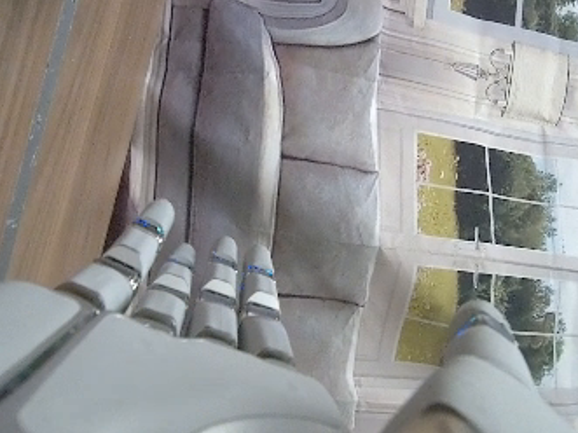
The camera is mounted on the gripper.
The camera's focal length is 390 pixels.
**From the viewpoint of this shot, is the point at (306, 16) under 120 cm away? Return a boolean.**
true

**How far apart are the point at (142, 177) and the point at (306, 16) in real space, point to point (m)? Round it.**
0.32 m

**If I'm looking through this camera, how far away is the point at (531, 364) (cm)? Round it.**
60 cm

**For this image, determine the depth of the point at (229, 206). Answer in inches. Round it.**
22 in

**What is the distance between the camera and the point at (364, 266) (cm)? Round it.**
56 cm

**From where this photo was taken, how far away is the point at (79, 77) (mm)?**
301 mm

